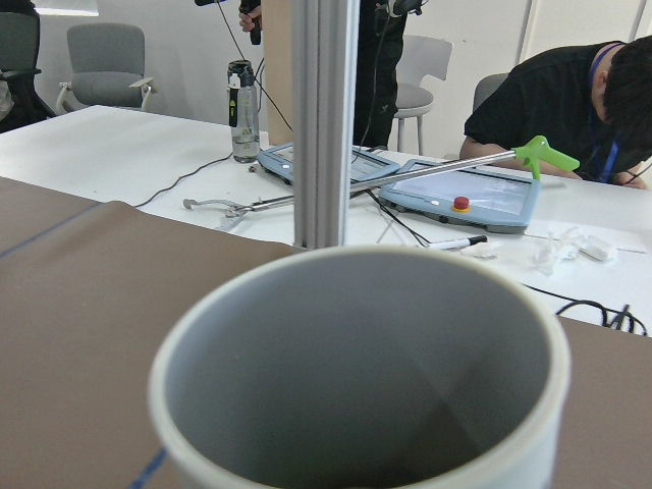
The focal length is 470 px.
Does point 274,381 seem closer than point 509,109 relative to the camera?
Yes

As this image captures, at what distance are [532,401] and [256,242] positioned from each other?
57.7 cm

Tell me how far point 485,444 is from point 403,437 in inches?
1.02

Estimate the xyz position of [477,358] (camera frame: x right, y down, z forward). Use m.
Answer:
(0.038, 0.029, 0.119)

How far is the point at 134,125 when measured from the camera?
1443 millimetres

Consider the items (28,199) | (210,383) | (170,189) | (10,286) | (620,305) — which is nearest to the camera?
(210,383)

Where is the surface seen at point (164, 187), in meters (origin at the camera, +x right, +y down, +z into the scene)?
(-0.364, -0.123, 1.053)

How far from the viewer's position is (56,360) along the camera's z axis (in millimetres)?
469

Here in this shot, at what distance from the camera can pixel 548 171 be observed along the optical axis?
112.4cm

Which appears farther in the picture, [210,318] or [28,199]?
[28,199]

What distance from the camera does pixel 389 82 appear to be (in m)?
1.50

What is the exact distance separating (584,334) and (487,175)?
596 millimetres

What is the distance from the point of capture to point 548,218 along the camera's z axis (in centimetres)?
94.1

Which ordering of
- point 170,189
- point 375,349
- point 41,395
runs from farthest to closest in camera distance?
point 170,189, point 41,395, point 375,349

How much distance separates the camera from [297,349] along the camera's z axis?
0.430 feet

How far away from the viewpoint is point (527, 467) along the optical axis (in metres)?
0.08

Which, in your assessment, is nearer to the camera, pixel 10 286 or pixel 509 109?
pixel 10 286

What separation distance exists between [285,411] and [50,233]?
0.67 m

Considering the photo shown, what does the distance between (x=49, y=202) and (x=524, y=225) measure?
0.82m

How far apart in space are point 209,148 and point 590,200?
938 mm

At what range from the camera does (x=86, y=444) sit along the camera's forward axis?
389 mm

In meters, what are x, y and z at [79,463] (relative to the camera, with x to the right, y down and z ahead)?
(-0.197, 0.176, 0.374)

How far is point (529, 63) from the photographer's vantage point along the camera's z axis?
3.848 ft
